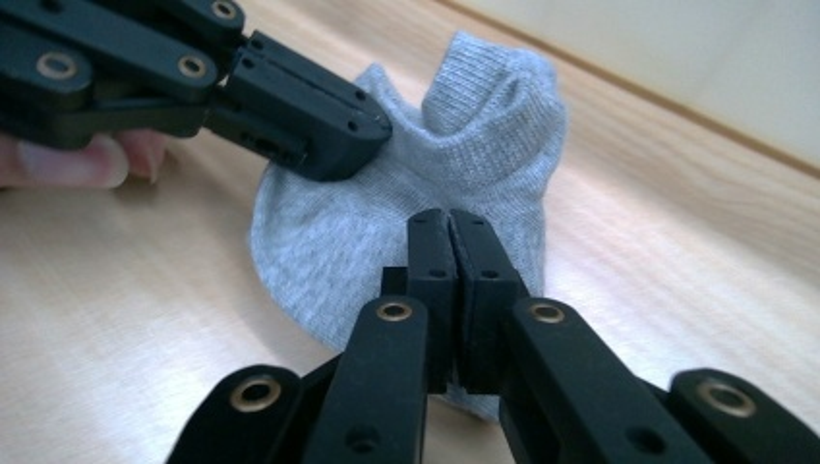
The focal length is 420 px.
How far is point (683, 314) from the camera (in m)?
0.113
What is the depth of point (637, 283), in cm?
11.8
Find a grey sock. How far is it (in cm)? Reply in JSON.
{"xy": [470, 153], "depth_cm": 8.8}
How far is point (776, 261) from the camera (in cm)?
12.0
